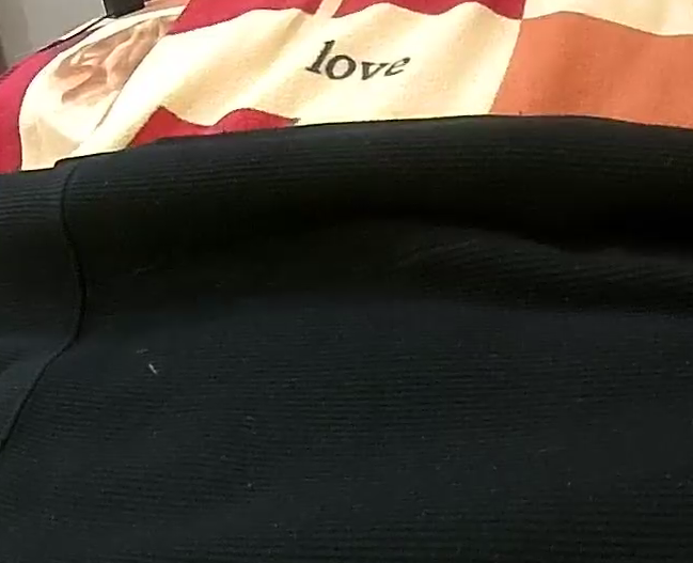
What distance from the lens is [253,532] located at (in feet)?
0.388

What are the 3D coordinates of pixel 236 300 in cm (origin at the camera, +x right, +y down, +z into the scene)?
(-3.1, 0.4, 18.2)

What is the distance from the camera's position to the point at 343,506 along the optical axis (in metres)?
0.119

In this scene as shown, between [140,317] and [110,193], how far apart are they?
0.038m

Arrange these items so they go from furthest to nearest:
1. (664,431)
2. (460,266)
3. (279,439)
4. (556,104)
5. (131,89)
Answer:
(131,89), (556,104), (460,266), (279,439), (664,431)

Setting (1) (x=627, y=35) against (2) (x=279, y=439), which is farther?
(1) (x=627, y=35)

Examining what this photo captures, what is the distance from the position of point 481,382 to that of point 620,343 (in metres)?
0.034

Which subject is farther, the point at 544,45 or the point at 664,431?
the point at 544,45

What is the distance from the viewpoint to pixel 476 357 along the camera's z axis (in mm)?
146

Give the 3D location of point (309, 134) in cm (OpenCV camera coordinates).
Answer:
(-1.2, -4.2, 18.5)

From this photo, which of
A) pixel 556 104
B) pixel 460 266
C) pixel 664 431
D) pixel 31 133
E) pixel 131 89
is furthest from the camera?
pixel 31 133

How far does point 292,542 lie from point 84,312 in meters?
0.114

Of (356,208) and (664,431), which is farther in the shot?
(356,208)

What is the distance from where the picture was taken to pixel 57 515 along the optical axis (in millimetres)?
132

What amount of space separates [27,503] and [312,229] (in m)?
0.100

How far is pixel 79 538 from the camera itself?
12.5 centimetres

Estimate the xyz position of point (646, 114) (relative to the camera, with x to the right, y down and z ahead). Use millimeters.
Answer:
(125, -78, 262)

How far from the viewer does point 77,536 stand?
12.6 cm

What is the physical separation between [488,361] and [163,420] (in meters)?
0.078

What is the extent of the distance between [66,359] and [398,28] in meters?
0.239

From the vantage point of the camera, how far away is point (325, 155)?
0.178m

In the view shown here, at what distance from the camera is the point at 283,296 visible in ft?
0.585

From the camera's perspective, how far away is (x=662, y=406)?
0.400ft
